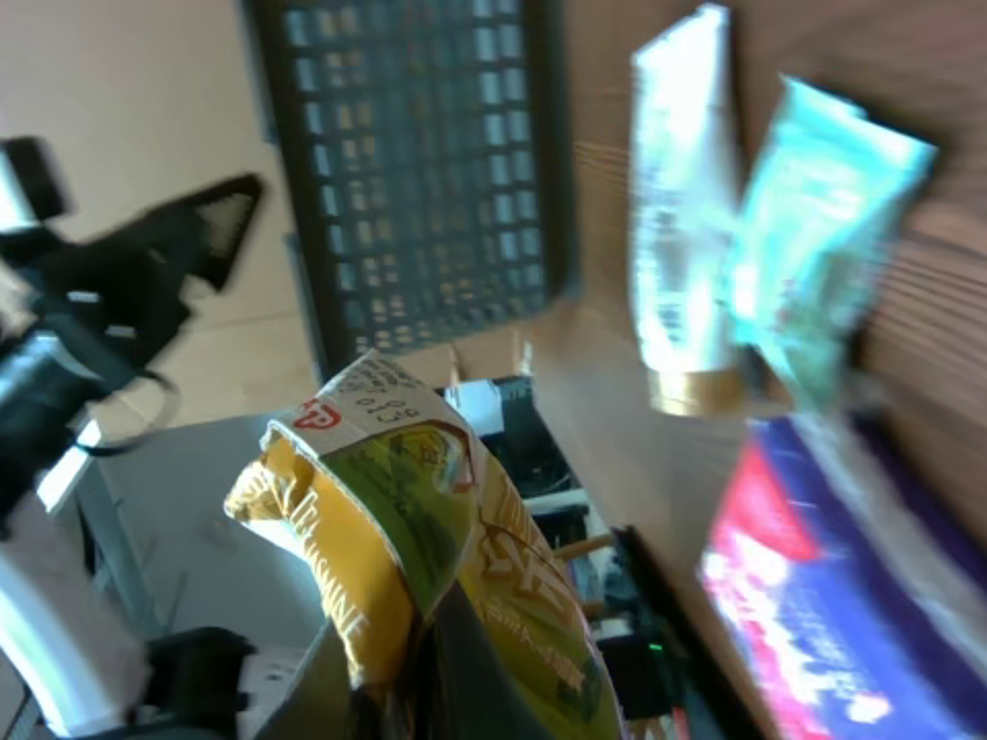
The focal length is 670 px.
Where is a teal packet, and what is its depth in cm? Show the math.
Location: (839, 167)
Endpoints: (762, 354), (861, 111)
Size in the image = sqrt((861 - 762)**2 + (354 - 111)**2) = 262 px
Actual size ~ 10.3 cm
Depth = focal length * actual size / size in the image = 670 * 10.3 / 262 = 26.3 cm
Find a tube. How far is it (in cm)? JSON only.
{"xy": [683, 146], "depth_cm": 34.9}
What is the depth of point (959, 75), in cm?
22.0
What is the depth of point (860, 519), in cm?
24.9
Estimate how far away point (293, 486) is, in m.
0.090
